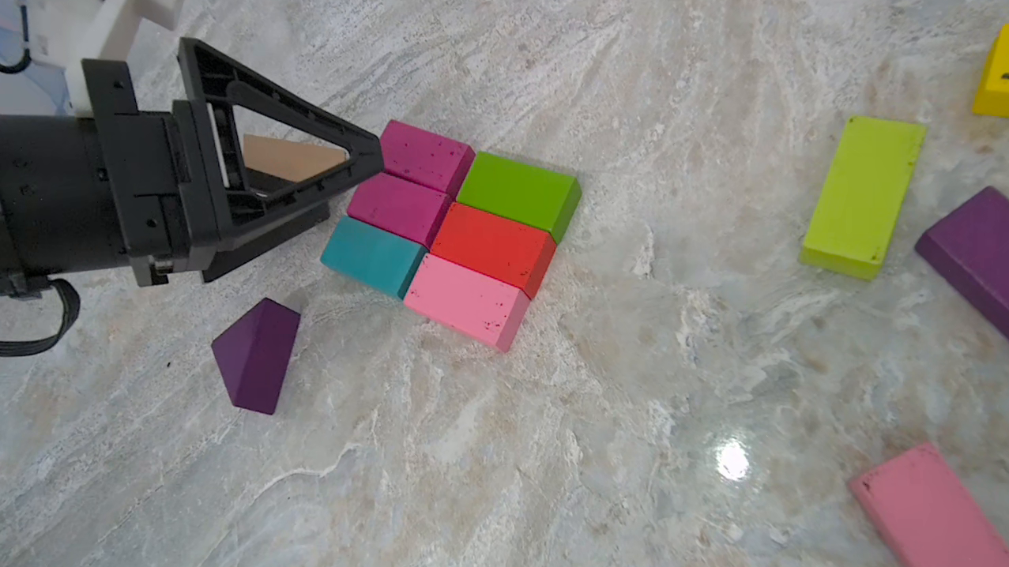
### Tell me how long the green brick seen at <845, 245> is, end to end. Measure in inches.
About 2.5 inches.

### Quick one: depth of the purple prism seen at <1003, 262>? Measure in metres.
About 0.196 metres.

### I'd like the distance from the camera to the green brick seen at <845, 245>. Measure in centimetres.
About 21.5 centimetres.

